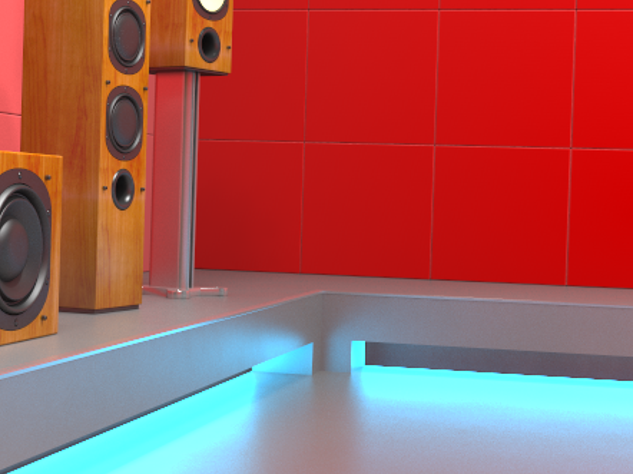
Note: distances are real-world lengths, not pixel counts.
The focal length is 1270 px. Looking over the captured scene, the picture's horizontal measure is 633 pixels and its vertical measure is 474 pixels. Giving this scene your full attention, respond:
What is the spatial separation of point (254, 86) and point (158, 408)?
1.93m

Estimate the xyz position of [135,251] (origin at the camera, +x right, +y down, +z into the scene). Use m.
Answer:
(-0.45, 0.04, 3.16)

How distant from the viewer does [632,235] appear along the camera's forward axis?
451cm

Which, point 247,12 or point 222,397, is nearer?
point 222,397

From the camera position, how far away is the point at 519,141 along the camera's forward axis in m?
4.61

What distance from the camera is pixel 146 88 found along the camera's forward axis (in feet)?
10.4

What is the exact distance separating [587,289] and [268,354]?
146 centimetres

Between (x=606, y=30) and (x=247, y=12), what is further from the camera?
(x=247, y=12)

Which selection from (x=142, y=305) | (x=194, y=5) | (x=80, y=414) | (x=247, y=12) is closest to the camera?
(x=80, y=414)

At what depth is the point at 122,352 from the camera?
2.47 metres

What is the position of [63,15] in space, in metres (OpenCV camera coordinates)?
(-0.60, -0.53, 3.04)

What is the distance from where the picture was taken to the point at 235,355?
10.3 feet

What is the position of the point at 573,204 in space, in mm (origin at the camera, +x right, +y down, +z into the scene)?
(930, -119, 4561)

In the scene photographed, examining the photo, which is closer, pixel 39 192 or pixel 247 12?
pixel 39 192

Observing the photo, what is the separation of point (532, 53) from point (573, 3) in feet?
0.76

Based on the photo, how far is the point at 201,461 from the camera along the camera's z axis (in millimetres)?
2593

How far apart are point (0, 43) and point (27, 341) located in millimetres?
1370

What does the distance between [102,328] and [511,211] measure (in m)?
2.25

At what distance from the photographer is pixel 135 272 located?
3.17 meters

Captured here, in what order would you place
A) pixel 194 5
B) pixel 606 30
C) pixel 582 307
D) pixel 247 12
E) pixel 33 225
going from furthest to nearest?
pixel 247 12 > pixel 606 30 > pixel 582 307 > pixel 194 5 > pixel 33 225

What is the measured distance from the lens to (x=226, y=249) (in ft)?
16.1

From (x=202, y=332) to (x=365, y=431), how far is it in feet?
1.47

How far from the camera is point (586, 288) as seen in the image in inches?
176
